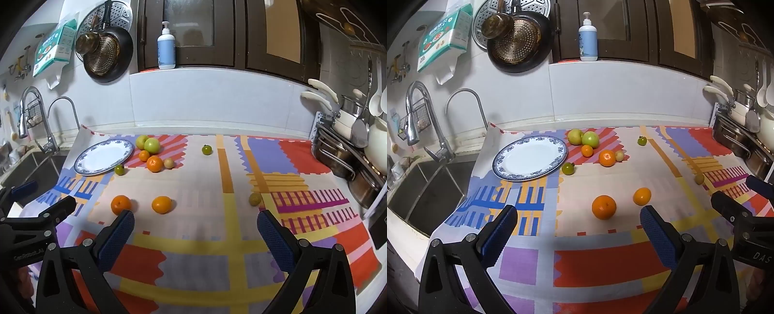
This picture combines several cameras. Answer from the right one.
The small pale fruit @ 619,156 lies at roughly 35.8 cm from the camera.
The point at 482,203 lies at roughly 27.3 cm from the camera.
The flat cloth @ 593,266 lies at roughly 17.8 cm from the camera.
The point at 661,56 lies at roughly 40.5 cm from the camera.
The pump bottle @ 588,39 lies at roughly 34.3 cm from the camera.
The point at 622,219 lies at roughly 24.0 cm from the camera.
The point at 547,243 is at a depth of 21.1 cm.
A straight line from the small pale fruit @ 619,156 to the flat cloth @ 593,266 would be 25.9 cm long.
